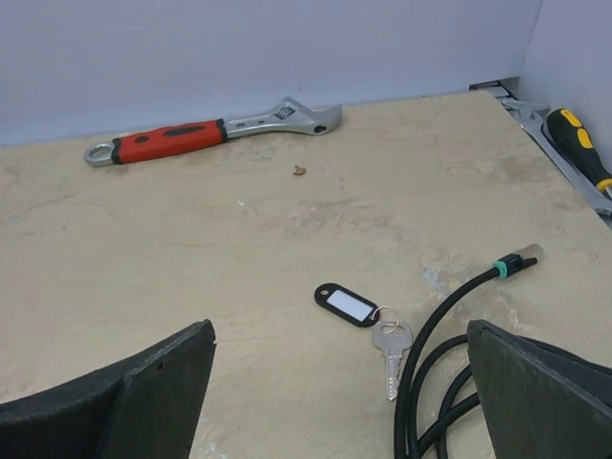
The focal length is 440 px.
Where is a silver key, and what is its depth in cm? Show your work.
Location: (393, 339)
Endpoints: (392, 322), (392, 400)
Size in pixels = 400 - 322 = 78 px
Physical size ≈ 5.0 cm
Depth = focal length * physical size / size in pixels = 440 * 5.0 / 78 = 28.2 cm
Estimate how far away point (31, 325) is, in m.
0.289
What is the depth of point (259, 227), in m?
0.351
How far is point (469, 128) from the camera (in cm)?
44.8
